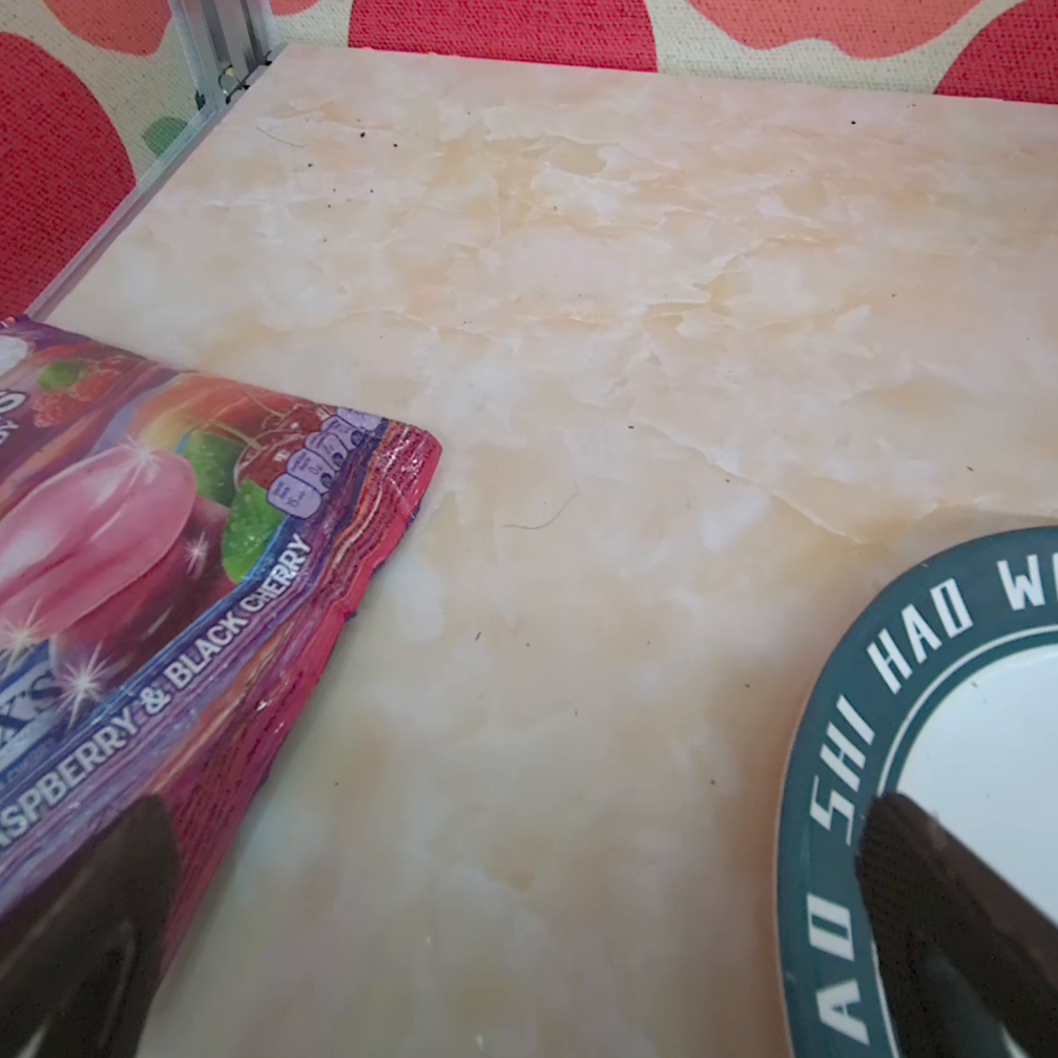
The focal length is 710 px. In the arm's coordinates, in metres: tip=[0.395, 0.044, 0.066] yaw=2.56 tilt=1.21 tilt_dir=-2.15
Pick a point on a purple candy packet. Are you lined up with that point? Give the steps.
Purple candy packet: pixel (18, 550)
Spot straight below the gripper: (522, 913)
Offset right in the picture: about -0.106 m
Offset up in the picture: about 0.056 m
Picture right, in the arm's axes = (cos(yaw), sin(yaw)) = (cos(2.56), sin(2.56)) = (-0.836, 0.549)
Picture up, in the arm's axes = (-sin(yaw), cos(yaw)) = (-0.549, -0.836)
Move = offset right * picture right + offset up * picture up = -0.106 * (-0.836, 0.549) + 0.056 * (-0.549, -0.836) = (0.058, -0.105) m
New position = tip + move = (0.395, 0.044) + (0.058, -0.105) = (0.453, -0.061) m
Length of the move = sqrt(0.058^2 + (-0.105)^2) = 0.120 m
Lined up (within 0.02 m)? 0.120 >= 0.02, so no
